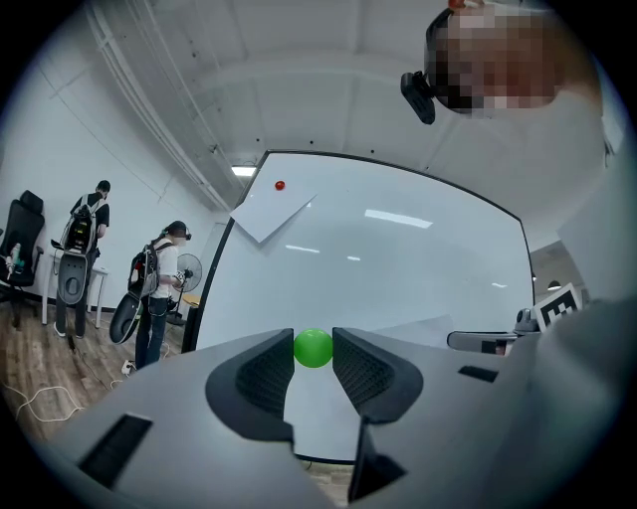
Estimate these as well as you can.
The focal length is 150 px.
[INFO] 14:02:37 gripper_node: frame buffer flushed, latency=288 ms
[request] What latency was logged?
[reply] The logged latency was 288 ms.
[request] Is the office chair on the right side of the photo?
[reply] No, it's on the left.
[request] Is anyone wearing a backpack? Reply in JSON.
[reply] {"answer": "yes"}
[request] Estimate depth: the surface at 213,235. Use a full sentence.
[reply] The scene depth at the surface at 213,235 is 3141 mm.
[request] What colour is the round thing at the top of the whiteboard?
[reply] Red.
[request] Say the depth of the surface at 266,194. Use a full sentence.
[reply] The surface at 266,194 appears at a camera distance of 393 mm.
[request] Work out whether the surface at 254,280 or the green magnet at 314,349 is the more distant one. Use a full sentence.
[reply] Of the pair the surface at 254,280 and the green magnet at 314,349, the one farther out is the surface at 254,280.
